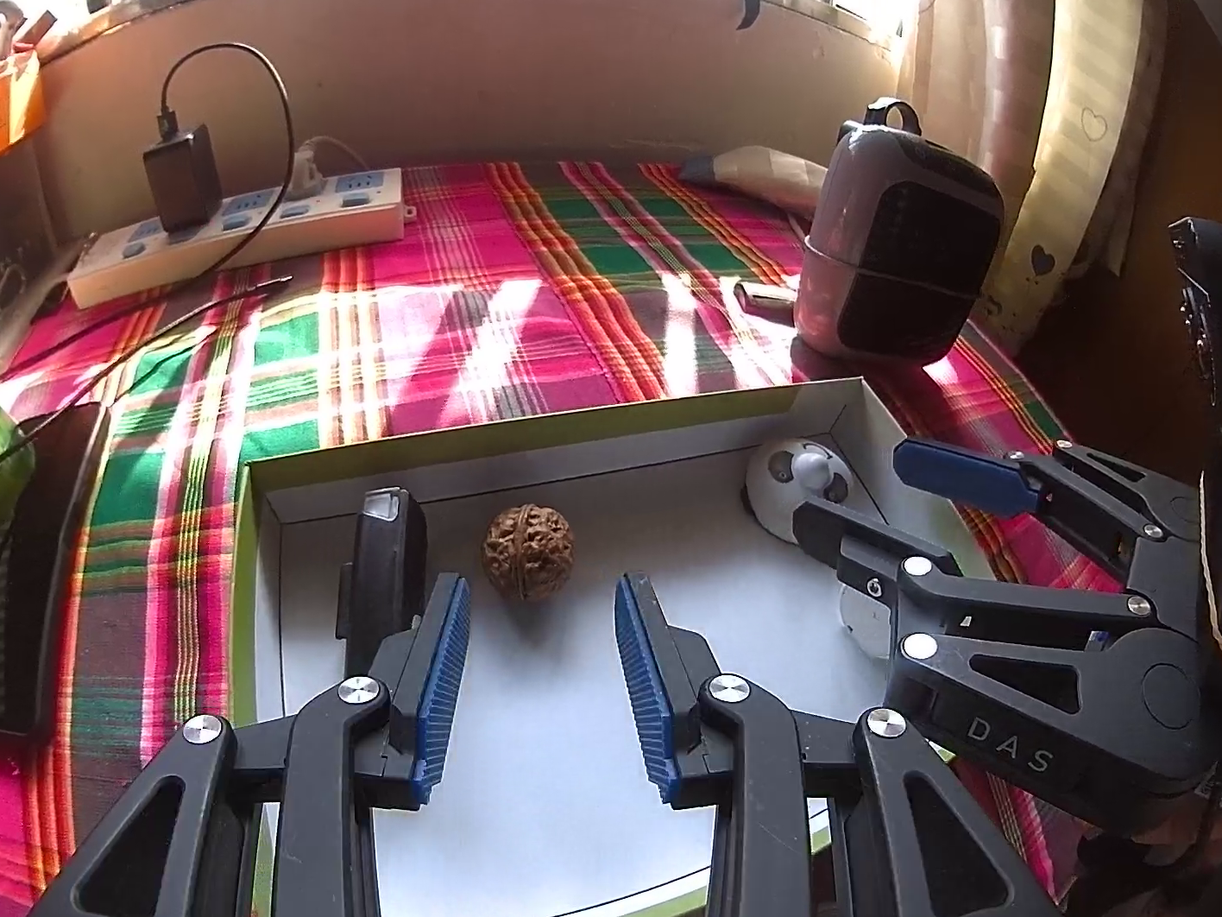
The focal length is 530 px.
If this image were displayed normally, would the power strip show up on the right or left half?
left
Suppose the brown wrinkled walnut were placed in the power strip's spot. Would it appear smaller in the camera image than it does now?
yes
